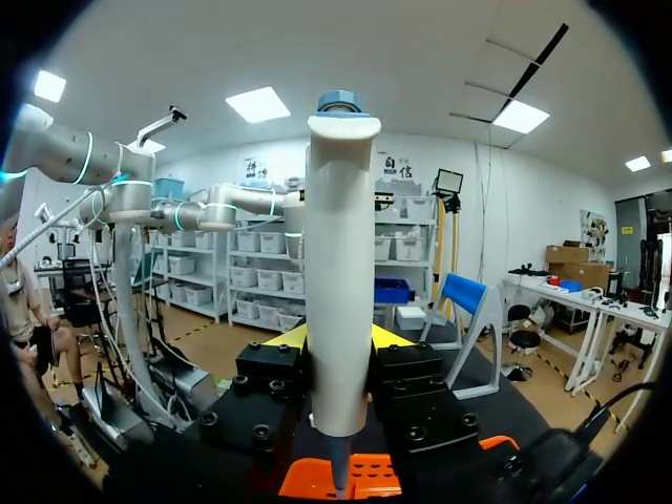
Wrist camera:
Input: how far away is point (184,184) from the camera in this shot
Output: 3.03 meters.
Input: how far is it point (184,184) to point (213,363)
Output: 3.03 meters.
Input: Point (371,87) to point (193,148), how far?
Output: 3.07 meters.
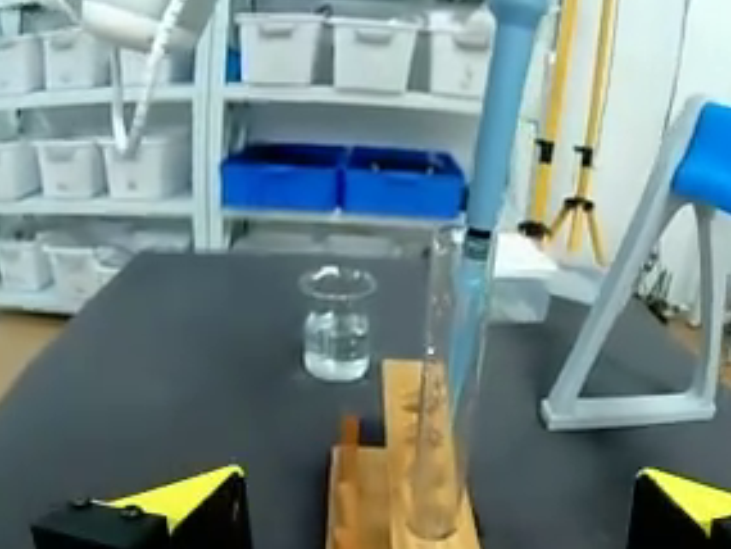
Input: how far away is point (162,365) from the camera in this shot
Output: 0.47 meters.
Input: how far is it point (183,355) to point (19,203)
Output: 1.91 meters.
Input: Point (339,11) to point (24,150), how far?
Output: 1.42 meters.
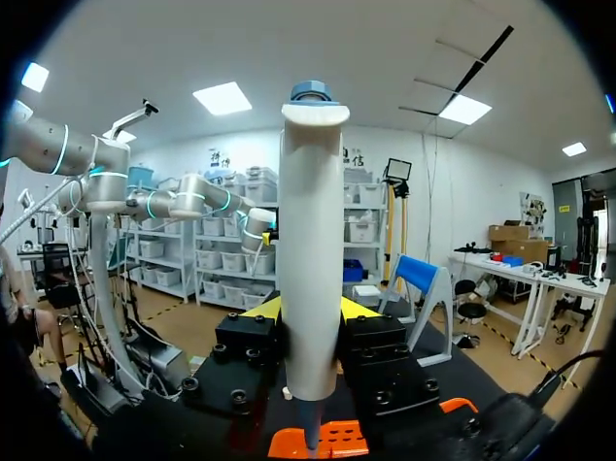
Input: how far away is point (370,209) from the camera in this shot
Output: 2.15 meters.
Input: how far is it point (354,175) to point (372,184)
Output: 0.60 meters.
Input: Point (239,290) to point (200,351), how far?
Output: 0.97 meters.
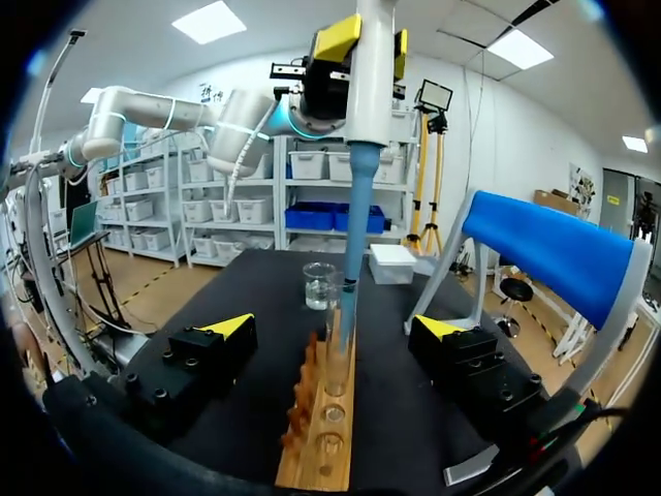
Input: how far away is point (414,203) from the camera in this shot
Output: 1.69 meters.
Input: how far is it point (496,233) to point (486,146)
Output: 2.72 meters.
Input: Point (514,175) to point (521,209), how far?
Output: 3.02 meters.
